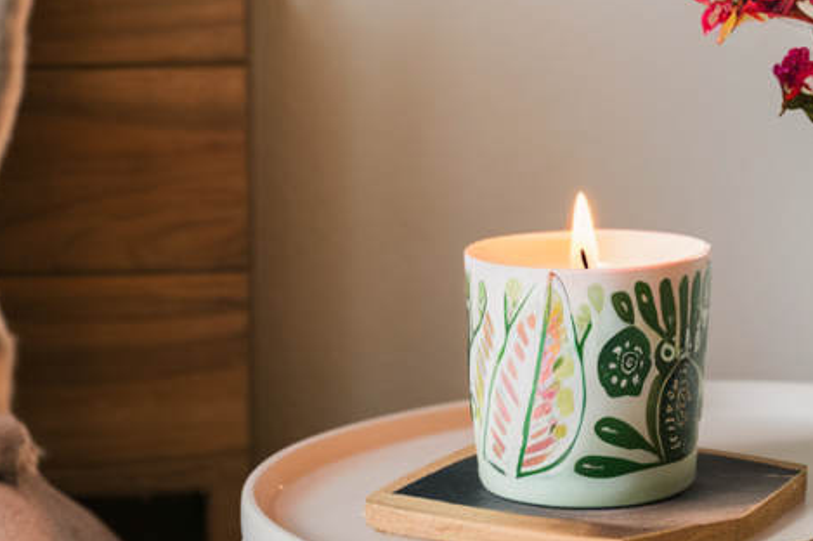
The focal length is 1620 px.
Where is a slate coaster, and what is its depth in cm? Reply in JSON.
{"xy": [590, 533], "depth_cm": 50.6}
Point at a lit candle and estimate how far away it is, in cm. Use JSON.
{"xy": [586, 363], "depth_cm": 52.1}
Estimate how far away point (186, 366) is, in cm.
79.0
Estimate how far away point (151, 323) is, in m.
0.79
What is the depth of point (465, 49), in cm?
79.6
